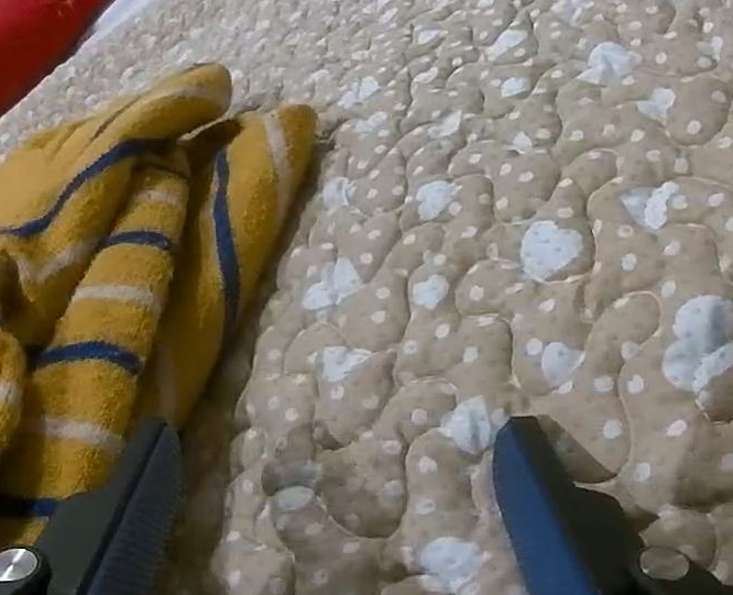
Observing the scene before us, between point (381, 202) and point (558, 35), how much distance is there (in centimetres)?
7.8

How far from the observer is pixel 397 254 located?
170mm

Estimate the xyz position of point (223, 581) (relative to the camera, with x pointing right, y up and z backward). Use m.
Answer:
(-0.029, -0.061, -0.132)

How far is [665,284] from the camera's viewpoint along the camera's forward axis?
119 millimetres

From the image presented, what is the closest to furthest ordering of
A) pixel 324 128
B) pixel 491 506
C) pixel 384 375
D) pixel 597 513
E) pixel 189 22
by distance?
1. pixel 597 513
2. pixel 491 506
3. pixel 384 375
4. pixel 324 128
5. pixel 189 22

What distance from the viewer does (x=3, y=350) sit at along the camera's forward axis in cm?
14.0

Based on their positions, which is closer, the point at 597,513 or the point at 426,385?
the point at 597,513

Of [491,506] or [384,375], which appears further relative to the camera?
[384,375]

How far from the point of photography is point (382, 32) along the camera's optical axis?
269 mm

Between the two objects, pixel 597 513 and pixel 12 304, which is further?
pixel 12 304

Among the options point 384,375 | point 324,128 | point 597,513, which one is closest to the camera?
point 597,513

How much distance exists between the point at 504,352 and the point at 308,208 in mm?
95

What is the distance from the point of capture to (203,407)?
17.2 centimetres

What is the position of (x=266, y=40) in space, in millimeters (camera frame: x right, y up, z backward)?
(-53, 138, -342)

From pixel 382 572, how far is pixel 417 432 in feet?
0.096

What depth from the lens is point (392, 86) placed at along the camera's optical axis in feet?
0.746

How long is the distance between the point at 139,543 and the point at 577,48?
173mm

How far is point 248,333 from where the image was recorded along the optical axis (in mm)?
182

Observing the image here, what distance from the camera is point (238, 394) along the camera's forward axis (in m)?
0.168

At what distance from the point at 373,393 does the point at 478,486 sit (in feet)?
0.119

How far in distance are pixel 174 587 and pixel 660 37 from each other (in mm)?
186

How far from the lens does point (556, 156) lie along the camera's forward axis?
0.160m

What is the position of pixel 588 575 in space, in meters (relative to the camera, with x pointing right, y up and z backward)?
(0.026, -0.033, -0.072)
